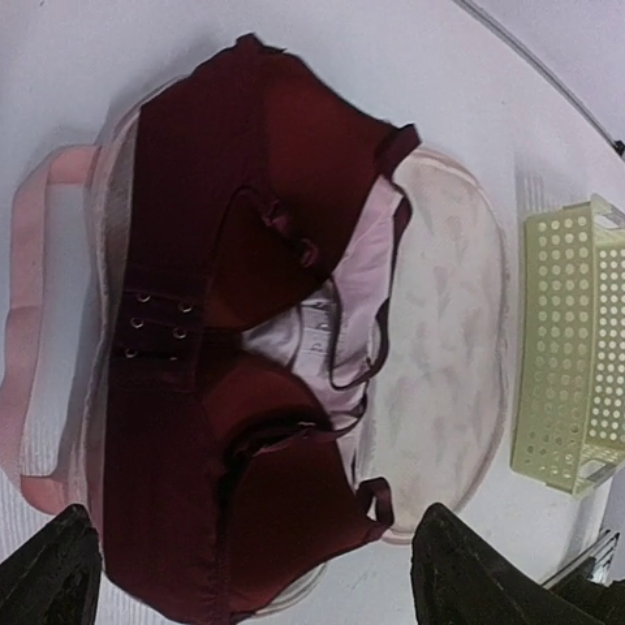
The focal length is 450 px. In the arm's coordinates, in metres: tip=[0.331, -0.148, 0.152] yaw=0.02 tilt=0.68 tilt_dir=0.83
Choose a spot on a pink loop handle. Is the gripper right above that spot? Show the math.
Pink loop handle: at (26, 339)
Going straight down, the gripper lands at: (147, 436)
Gap right in the image ≈ -0.050 m
Gap up in the image ≈ 0.039 m
Image right, in the arm's axes = (cos(yaw), sin(yaw)) = (cos(0.02), sin(0.02)) = (1.000, 0.020)
Image up, in the arm's axes = (-sin(yaw), cos(yaw)) = (-0.020, 1.000)
Move = gap right × image right + gap up × image up = -0.050 × (1.000, 0.020) + 0.039 × (-0.020, 1.000) = (-0.051, 0.038) m
New position = tip + move = (0.331, -0.148) + (-0.051, 0.038) = (0.280, -0.110) m
Distance to move = √((-0.051)² + 0.038²) = 0.064 m
Lined up (within 0.02 m)? 0.064 ≥ 0.02, so no
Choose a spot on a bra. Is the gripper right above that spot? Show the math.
Bra: at (235, 417)
Going straight down, the gripper lands at: (147, 436)
Gap right in the image ≈ 0.042 m
Gap up in the image ≈ 0.004 m
Image right, in the arm's axes = (cos(yaw), sin(yaw)) = (cos(0.02), sin(0.02)) = (1.000, 0.020)
Image up, in the arm's axes = (-sin(yaw), cos(yaw)) = (-0.020, 1.000)
Move = gap right × image right + gap up × image up = 0.042 × (1.000, 0.020) + 0.004 × (-0.020, 1.000) = (0.042, 0.005) m
New position = tip + move = (0.331, -0.148) + (0.042, 0.005) = (0.373, -0.143) m
Distance to move = √(0.042² + 0.005²) = 0.042 m
Lined up (within 0.02 m)? 0.042 ≥ 0.02, so no
